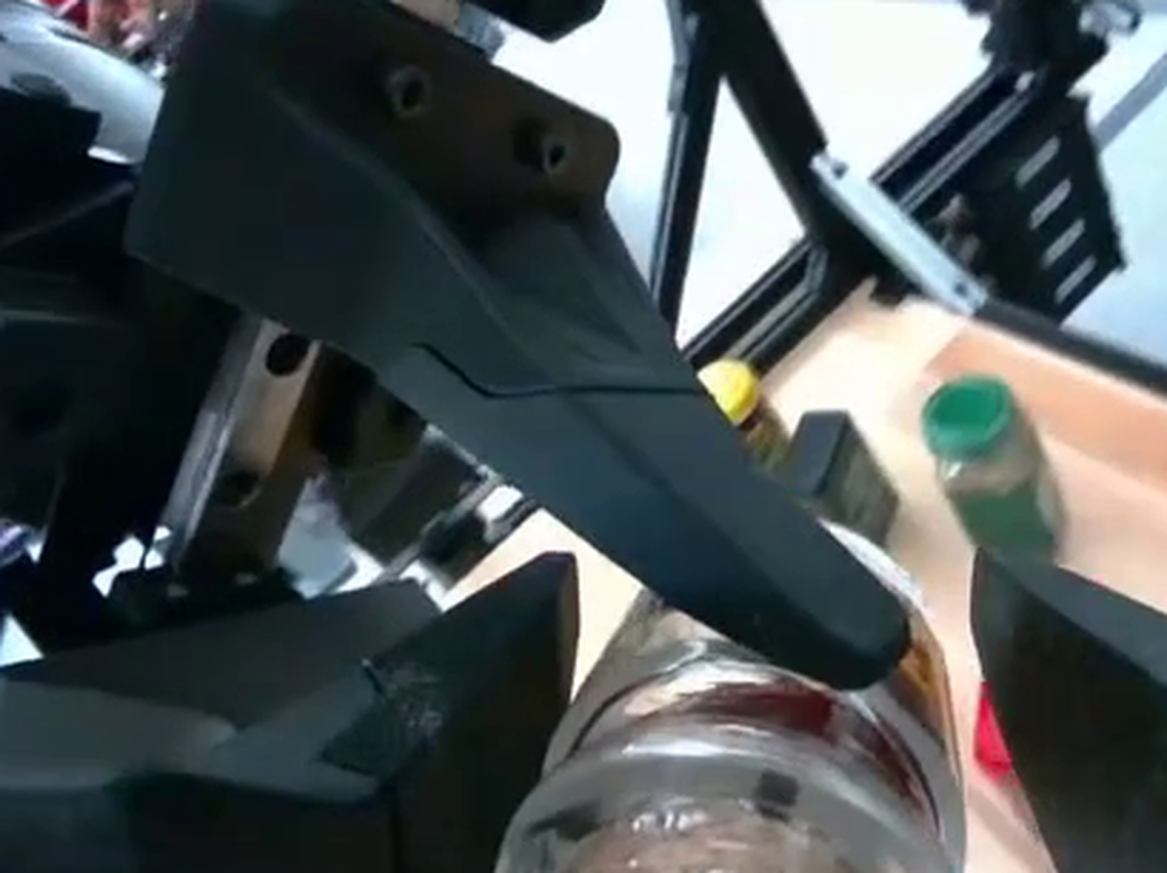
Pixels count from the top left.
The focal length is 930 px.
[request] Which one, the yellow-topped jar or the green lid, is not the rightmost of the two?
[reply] the yellow-topped jar
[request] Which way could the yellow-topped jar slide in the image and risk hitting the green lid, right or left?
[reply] right
